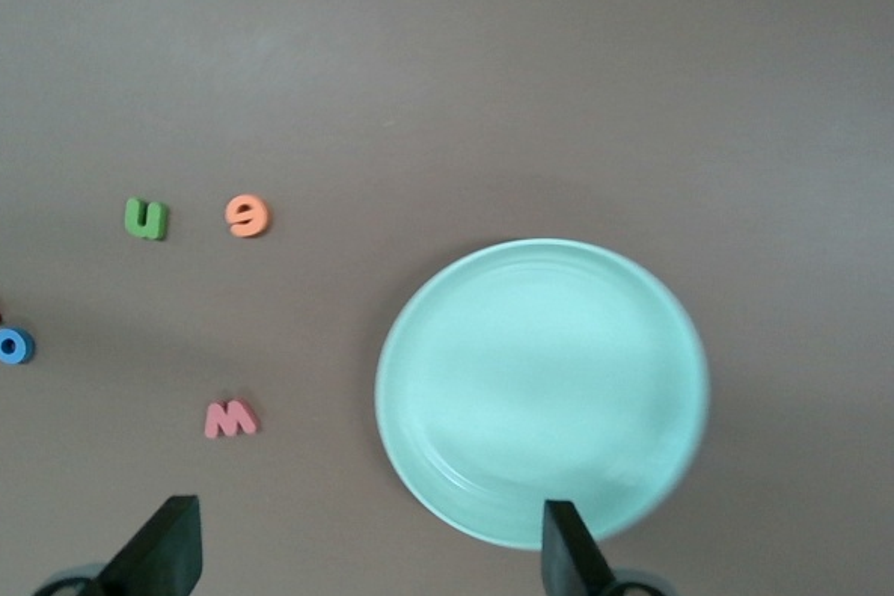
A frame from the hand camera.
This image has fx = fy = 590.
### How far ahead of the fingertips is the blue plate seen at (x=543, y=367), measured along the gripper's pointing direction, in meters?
0.209 meters

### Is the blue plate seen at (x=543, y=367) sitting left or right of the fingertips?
right

